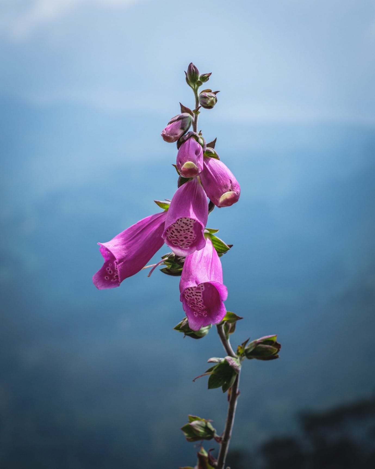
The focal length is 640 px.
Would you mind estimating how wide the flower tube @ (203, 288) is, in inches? 0.9 inches
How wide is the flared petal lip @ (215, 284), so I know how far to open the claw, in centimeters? 2.4 centimeters
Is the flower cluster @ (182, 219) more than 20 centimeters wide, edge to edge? No
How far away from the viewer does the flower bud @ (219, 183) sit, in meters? 0.309 meters
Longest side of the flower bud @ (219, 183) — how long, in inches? 1.1 inches
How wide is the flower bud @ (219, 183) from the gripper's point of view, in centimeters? 1.6 centimeters
